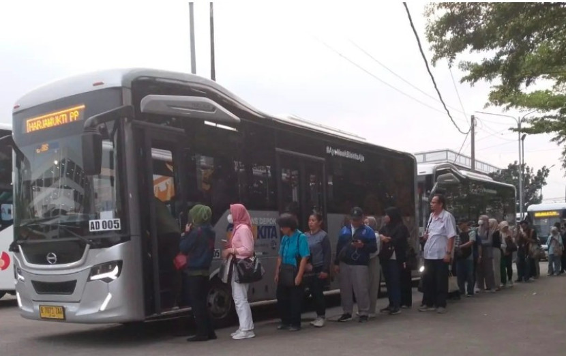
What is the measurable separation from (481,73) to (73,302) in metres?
9.25

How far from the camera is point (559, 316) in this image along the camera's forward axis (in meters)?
9.69

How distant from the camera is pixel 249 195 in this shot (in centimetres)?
978

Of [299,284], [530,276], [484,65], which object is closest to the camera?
[299,284]

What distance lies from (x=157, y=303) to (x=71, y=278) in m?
1.09

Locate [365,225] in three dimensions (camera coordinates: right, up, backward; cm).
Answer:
(125, -72, -961)

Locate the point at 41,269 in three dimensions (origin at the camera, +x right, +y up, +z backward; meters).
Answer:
(-3.06, -1.16, -8.00)

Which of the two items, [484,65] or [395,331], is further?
[484,65]

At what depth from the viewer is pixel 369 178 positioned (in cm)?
1338

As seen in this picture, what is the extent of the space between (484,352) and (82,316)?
4.67m

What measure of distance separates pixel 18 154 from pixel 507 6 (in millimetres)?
8036

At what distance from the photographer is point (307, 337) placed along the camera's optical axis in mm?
8000

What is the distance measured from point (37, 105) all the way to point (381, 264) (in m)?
5.92

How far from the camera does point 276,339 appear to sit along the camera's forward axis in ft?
26.1

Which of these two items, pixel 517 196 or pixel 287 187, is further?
pixel 517 196

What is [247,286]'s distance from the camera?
8.31m

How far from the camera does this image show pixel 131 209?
7.66m

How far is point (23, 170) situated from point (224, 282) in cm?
308

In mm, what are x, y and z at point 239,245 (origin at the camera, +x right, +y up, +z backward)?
(-562, -867, -8078)

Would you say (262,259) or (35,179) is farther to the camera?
(262,259)

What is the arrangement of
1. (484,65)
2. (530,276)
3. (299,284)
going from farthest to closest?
1. (530,276)
2. (484,65)
3. (299,284)

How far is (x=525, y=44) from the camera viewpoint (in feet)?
36.6

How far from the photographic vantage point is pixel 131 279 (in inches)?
298
